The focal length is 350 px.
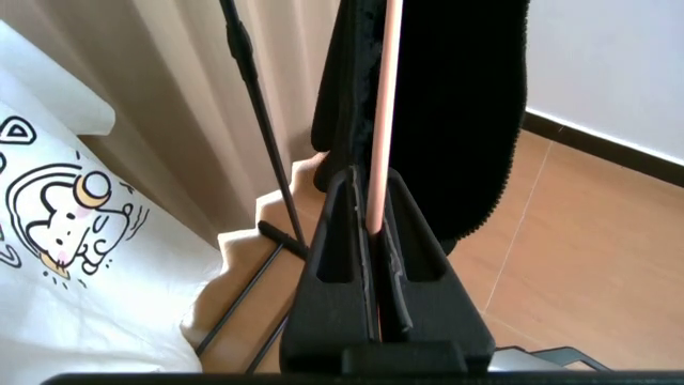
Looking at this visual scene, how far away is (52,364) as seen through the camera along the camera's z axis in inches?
12.37

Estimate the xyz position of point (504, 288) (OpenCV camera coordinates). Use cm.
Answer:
(53.4, 31.4, 112.6)

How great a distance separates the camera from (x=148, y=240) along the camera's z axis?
1.988 ft

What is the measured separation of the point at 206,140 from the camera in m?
0.82

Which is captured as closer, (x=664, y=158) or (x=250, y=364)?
(x=250, y=364)

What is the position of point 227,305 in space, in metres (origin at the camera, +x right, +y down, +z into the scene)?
(-0.363, 0.365, 1.110)

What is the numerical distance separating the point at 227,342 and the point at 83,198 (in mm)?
728

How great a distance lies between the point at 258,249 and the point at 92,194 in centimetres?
76.6

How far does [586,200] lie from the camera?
128.9 cm

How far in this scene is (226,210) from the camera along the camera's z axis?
1.10m

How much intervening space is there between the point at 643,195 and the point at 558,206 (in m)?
0.32

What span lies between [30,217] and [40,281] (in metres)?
0.09

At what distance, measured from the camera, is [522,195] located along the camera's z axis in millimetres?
1321

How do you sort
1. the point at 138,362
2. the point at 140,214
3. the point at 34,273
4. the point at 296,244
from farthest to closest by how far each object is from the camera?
the point at 296,244
the point at 140,214
the point at 138,362
the point at 34,273

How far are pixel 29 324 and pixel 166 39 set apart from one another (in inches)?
19.09

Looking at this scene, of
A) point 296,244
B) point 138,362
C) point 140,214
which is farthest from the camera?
point 296,244

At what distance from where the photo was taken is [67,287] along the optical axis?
0.42m

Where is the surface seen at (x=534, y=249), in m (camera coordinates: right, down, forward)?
(0.669, 0.201, 1.194)

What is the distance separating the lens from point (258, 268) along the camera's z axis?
1176 mm

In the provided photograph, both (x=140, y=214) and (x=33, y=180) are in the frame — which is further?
(x=140, y=214)

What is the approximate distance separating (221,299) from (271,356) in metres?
0.25

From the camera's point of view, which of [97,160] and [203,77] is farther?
[203,77]

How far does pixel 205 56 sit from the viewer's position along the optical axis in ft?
2.63
